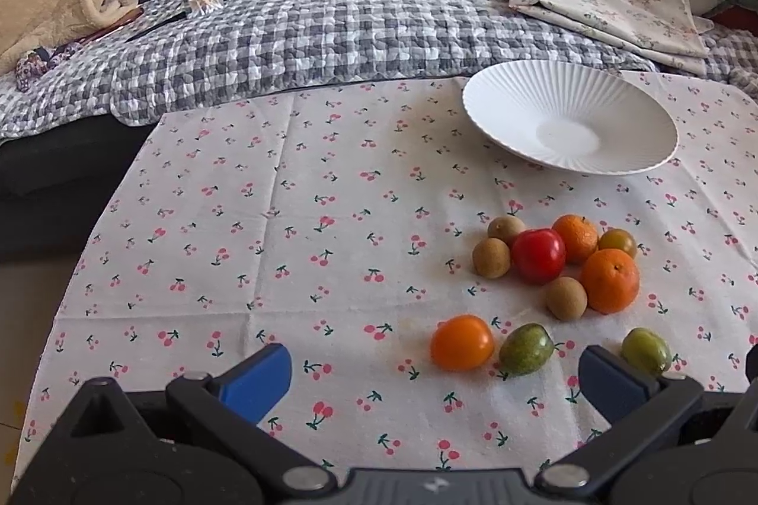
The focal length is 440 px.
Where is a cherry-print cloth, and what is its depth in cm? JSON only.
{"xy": [262, 232], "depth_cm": 34.3}
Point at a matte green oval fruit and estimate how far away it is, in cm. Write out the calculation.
Pixel: (525, 349)
Edge pixels: (503, 373), (546, 330)
Span in the image = sqrt((546 - 503)**2 + (373 - 330)**2) = 61 px
Real span ~ 3.6 cm
Distance from the camera = focal length * real span / span in the image = 440 * 3.6 / 61 = 26.0 cm
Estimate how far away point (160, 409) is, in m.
0.081
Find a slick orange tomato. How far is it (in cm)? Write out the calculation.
Pixel: (461, 342)
Edge pixels: (429, 343), (495, 343)
Span in the image = 495 - 429 = 66 px
Real span ~ 3.9 cm
Distance from the camera = focal length * real span / span in the image = 440 * 3.9 / 66 = 26.0 cm
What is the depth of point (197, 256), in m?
0.321
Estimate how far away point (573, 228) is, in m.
0.306
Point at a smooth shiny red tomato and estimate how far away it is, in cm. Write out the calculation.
Pixel: (539, 255)
Edge pixels: (539, 229), (539, 285)
Span in the image = 285 - 229 = 56 px
Real span ~ 3.9 cm
Distance from the camera = focal length * real span / span in the image = 440 * 3.9 / 56 = 30.6 cm
